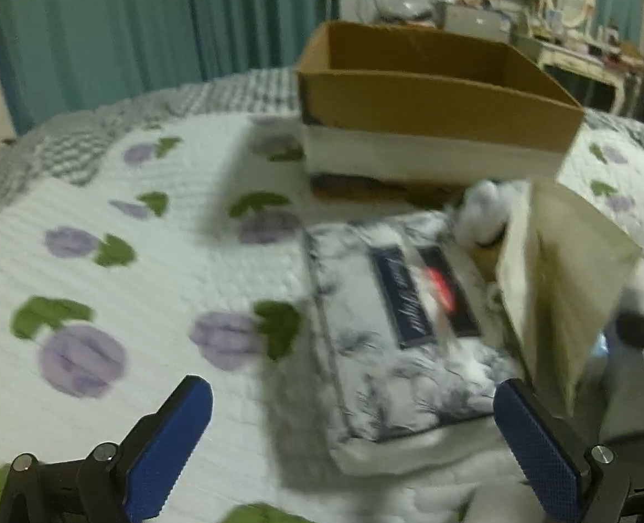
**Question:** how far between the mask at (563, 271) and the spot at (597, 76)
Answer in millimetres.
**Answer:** 2307 millimetres.

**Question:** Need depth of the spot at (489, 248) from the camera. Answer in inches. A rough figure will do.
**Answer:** 5 inches.

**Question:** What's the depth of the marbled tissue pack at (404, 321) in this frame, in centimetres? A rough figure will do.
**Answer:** 13 centimetres.

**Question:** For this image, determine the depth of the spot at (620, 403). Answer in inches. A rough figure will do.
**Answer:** 4 inches.

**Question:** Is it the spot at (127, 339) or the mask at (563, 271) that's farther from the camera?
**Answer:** The spot at (127, 339).

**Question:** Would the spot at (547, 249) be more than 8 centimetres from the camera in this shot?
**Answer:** Yes.

